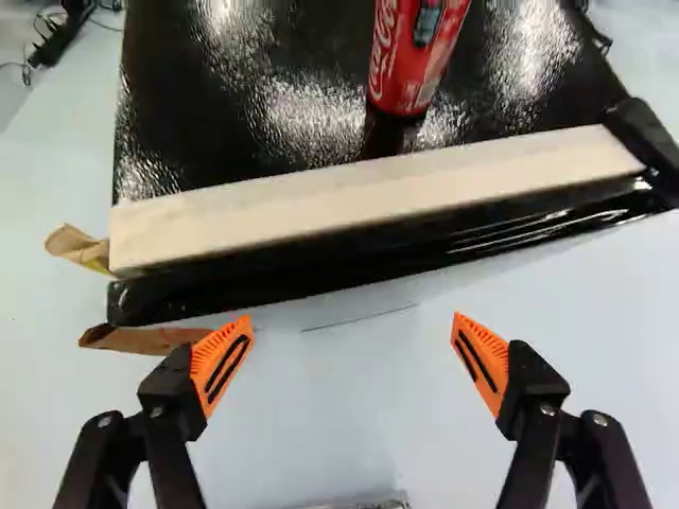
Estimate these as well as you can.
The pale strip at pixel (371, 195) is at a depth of 19cm.
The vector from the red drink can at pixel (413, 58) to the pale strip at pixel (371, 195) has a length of 9cm.
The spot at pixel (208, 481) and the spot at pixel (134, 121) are 105cm apart.
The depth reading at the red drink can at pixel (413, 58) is 17cm.
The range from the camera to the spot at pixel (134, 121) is 21cm.
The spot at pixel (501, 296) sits 99cm from the camera.
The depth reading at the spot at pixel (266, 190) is 19cm.
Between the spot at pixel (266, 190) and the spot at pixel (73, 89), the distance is 182cm.
